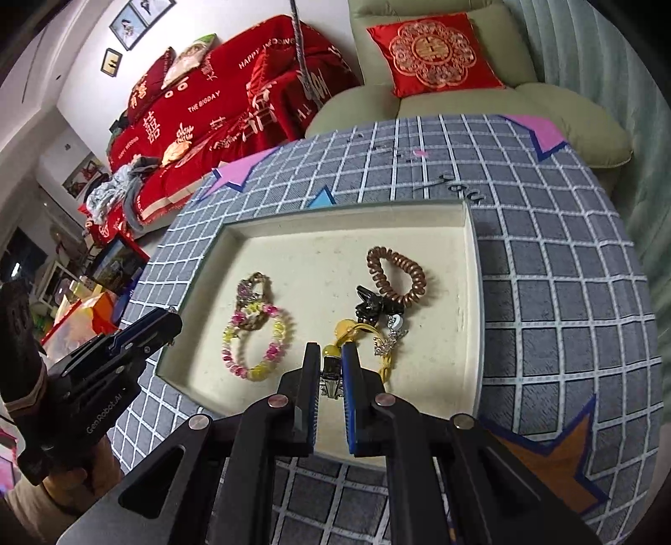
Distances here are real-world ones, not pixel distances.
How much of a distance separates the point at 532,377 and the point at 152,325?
279mm

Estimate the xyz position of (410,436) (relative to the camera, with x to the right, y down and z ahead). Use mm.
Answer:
(23, 43, 62)

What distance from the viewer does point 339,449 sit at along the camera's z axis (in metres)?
0.162

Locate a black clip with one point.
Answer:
(371, 308)

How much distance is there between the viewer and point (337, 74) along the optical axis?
1000 millimetres

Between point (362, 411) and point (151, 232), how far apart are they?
209.1 cm

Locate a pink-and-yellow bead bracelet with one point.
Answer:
(256, 344)

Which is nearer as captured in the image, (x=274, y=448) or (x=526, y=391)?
(x=274, y=448)

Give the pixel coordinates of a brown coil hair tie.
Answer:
[396, 273]

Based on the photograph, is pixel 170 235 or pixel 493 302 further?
pixel 170 235

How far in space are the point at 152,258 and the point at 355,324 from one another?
460 millimetres

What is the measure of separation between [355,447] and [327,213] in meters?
0.228

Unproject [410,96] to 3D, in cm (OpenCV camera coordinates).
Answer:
(28.4, -66.1, 68.3)

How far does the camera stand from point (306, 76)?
0.645 meters

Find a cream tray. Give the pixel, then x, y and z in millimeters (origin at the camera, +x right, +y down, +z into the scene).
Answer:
(472, 294), at (109, 5, 174)

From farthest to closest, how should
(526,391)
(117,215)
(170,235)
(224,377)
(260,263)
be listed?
(117,215) > (170,235) > (260,263) > (224,377) > (526,391)

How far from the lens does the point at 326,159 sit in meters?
0.374

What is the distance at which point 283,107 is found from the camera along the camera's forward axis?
0.718 metres

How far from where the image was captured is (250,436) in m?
0.061

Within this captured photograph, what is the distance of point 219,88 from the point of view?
1.155 m

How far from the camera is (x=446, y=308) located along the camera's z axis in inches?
7.43
